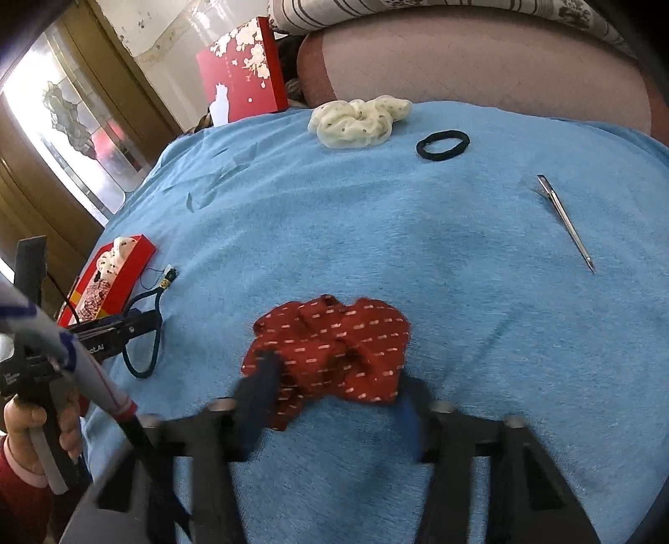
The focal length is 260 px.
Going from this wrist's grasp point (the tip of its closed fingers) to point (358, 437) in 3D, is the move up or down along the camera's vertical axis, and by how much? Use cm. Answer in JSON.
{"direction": "down", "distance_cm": 3.5}

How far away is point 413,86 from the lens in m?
0.31

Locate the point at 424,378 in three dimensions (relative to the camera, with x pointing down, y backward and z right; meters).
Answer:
(0.043, -0.113, 0.045)

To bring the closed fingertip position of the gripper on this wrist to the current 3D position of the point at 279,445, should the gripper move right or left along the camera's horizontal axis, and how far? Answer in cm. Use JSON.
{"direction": "left", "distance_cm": 2.9}

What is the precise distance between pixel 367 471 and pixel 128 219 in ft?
2.18

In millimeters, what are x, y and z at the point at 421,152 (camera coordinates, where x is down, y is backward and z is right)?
(-121, -197, 81)

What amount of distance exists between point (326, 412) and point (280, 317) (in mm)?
53

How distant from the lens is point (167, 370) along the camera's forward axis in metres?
0.17

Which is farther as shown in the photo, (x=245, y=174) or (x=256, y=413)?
(x=245, y=174)

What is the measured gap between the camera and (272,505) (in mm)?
95

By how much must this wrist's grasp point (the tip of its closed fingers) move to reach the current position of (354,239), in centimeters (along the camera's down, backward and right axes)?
(-6.9, -4.4, 1.5)

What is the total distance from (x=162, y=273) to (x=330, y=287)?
21.2 cm

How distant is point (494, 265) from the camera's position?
0.428ft

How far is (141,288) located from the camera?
0.25m

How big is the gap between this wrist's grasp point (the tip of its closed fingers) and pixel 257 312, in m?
0.07

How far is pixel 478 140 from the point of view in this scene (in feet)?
0.64

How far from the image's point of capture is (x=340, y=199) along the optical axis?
0.662ft

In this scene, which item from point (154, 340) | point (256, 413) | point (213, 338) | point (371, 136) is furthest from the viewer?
point (371, 136)

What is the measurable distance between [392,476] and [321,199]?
203 millimetres

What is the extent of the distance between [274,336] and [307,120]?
380 mm

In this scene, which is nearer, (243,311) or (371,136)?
(243,311)

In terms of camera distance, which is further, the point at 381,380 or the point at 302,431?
the point at 302,431

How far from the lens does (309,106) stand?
442 millimetres

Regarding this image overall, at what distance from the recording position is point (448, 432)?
0.06 metres

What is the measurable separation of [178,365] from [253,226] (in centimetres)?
13.7

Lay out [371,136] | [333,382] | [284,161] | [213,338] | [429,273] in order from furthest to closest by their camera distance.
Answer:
[284,161]
[371,136]
[213,338]
[429,273]
[333,382]

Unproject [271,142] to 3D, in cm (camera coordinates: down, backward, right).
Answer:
(-22.3, -34.2, -9.1)
